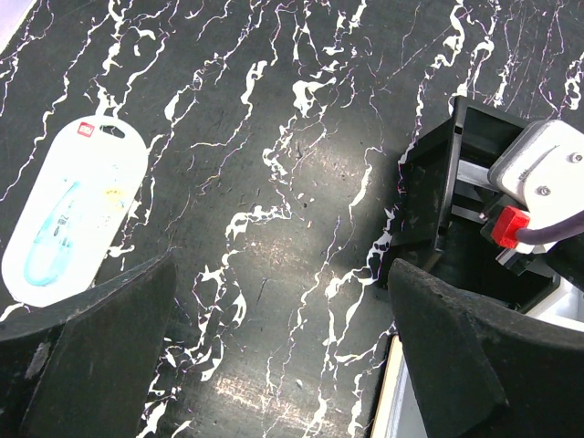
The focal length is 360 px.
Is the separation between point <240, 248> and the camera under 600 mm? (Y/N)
Y
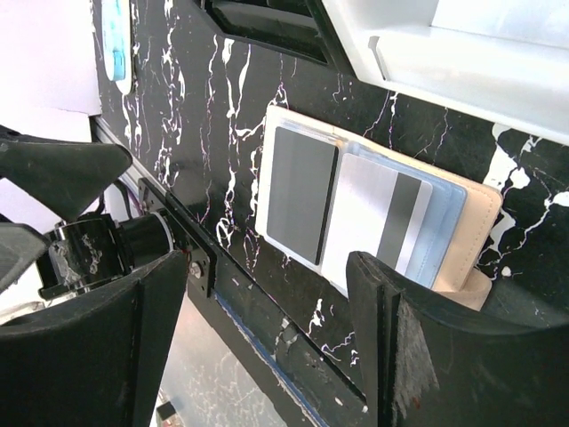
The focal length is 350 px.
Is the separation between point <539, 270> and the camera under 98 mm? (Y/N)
N
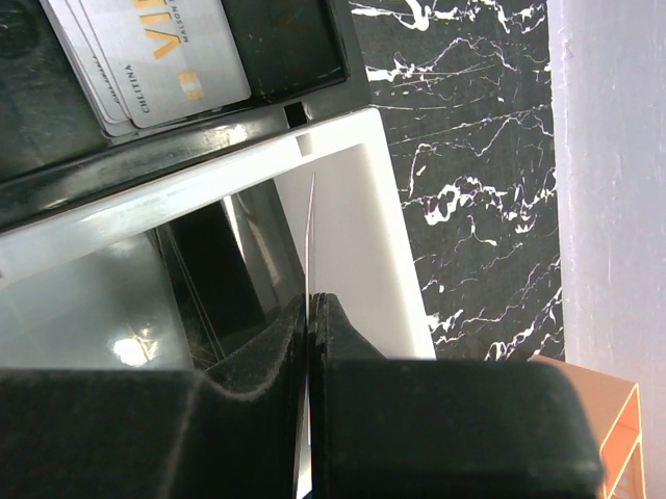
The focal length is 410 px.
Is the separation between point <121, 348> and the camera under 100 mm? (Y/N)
N
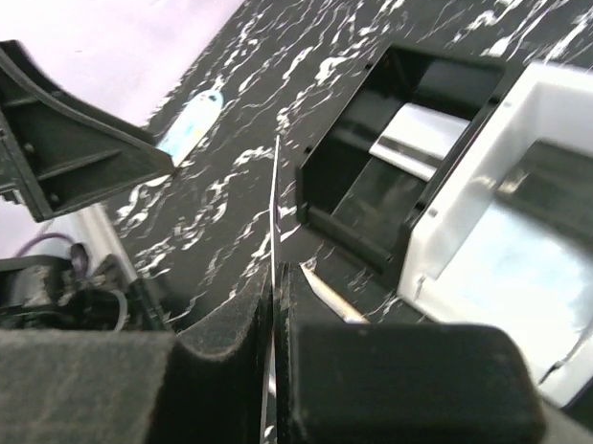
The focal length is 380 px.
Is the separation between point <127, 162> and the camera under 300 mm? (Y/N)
Y
